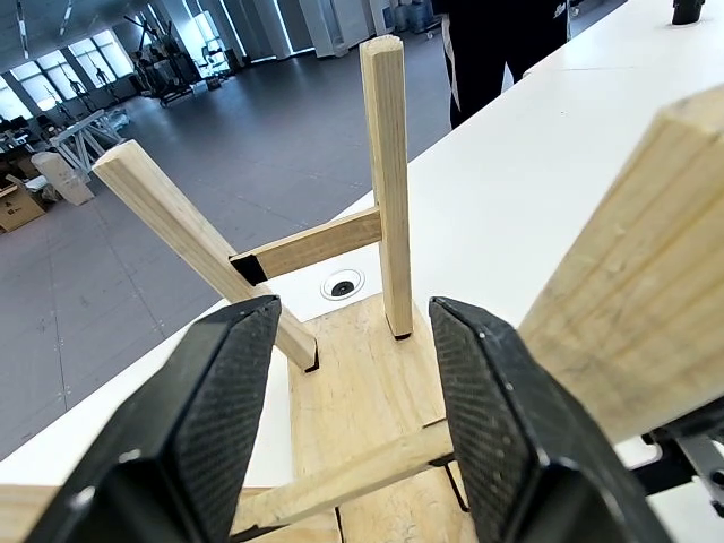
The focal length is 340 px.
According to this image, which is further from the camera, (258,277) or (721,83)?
(721,83)

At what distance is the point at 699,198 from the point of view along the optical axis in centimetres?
6.9

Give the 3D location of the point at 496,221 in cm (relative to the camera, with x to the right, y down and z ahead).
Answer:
(16.9, -8.6, 43.0)

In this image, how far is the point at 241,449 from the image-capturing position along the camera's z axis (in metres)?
0.075

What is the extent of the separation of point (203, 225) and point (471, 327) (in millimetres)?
175

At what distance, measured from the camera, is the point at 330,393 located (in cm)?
28.3

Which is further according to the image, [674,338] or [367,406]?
[367,406]

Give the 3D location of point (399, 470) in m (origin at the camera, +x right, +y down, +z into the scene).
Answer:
(0.013, 0.063, 0.120)

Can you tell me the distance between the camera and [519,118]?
2.027 feet

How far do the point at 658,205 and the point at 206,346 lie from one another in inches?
3.98

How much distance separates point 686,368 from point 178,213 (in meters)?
0.205

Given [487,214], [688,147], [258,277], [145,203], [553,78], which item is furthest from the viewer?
[553,78]

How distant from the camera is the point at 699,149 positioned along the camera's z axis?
0.066 meters

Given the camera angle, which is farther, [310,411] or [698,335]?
[310,411]

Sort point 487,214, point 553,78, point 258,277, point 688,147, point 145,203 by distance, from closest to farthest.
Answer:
point 688,147 < point 145,203 < point 258,277 < point 487,214 < point 553,78

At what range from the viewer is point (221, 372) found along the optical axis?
0.065 meters

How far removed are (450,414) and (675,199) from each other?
0.068 meters

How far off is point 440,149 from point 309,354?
0.478 meters

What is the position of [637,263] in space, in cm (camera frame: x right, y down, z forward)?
(6.6, -0.6, 8.2)

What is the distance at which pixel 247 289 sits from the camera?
0.224 m

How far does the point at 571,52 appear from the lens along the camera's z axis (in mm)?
784

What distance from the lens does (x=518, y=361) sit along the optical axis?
64 mm
